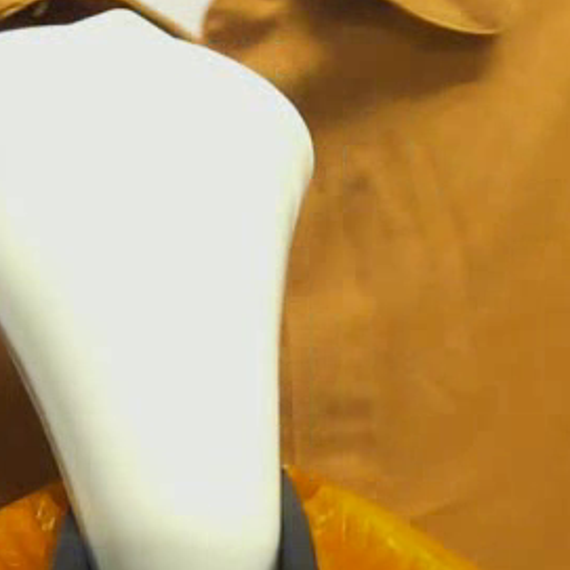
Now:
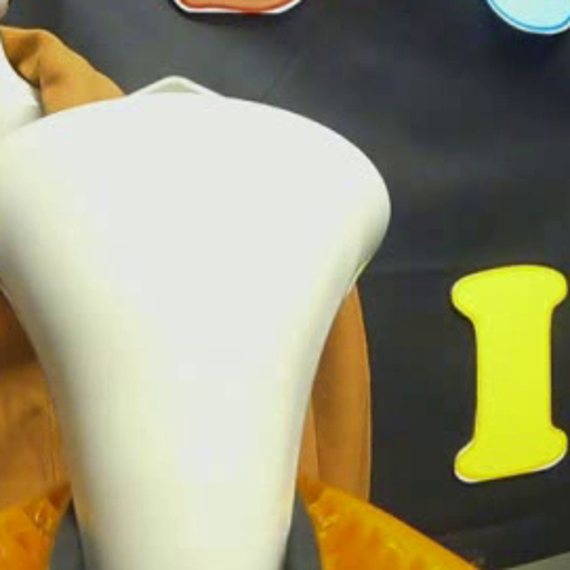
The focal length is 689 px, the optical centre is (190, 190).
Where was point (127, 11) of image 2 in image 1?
out of view
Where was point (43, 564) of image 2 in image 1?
on the gripper
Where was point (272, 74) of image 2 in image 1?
out of view
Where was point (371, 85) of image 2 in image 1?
out of view
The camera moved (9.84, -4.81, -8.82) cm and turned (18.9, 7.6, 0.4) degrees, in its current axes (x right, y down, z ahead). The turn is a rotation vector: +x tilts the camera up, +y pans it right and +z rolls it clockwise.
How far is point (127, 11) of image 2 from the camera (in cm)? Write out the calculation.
Same point in image 1: out of view, so can't triangulate
Estimated depth ≈ 80.1 cm
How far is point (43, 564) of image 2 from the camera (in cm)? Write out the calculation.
Same point in image 1: it moves with the camera, so can't triangulate
Estimated depth ≈ 10.3 cm
